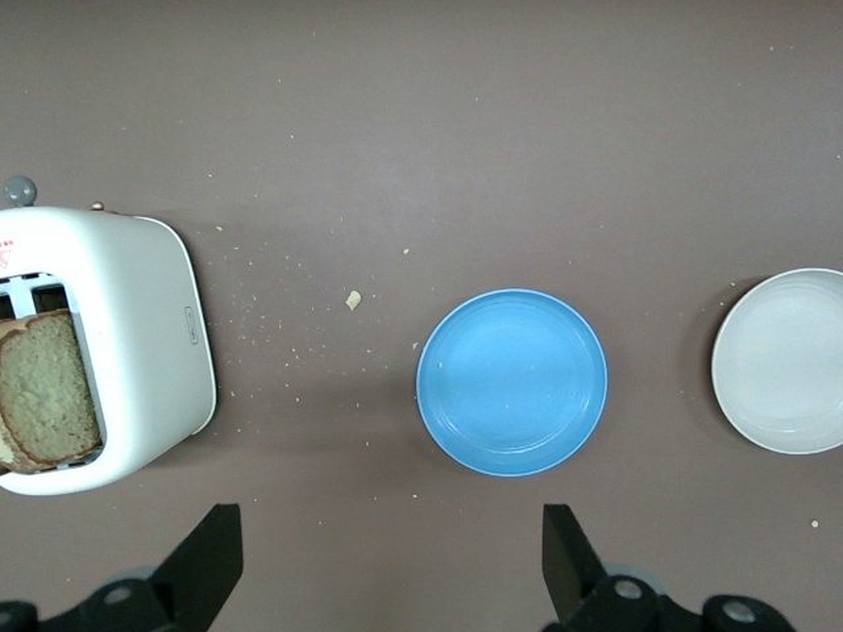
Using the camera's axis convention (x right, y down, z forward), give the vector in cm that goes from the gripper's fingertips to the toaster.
(-23.1, -10.3, 23.4)

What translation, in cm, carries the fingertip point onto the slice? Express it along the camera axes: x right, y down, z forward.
(-27.8, 1.3, 22.1)

